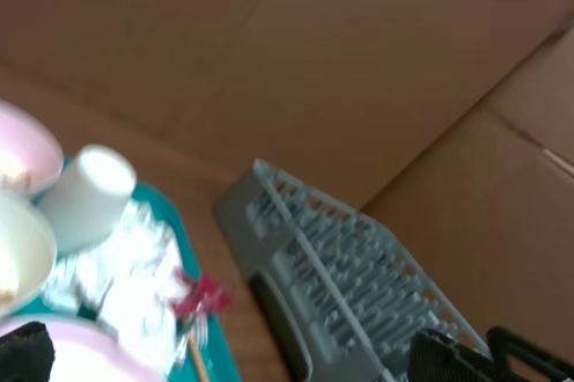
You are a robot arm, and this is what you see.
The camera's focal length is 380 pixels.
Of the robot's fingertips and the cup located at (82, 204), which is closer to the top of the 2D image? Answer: the cup located at (82, 204)
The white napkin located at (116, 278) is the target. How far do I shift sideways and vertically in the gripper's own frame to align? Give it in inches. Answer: 3.8 in left / 4.6 in down
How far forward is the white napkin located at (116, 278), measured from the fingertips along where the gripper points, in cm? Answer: 18.4 cm
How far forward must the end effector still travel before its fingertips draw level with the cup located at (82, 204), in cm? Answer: 21.8 cm
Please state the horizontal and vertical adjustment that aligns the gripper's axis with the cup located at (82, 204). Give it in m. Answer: 0.127 m left / 0.065 m down
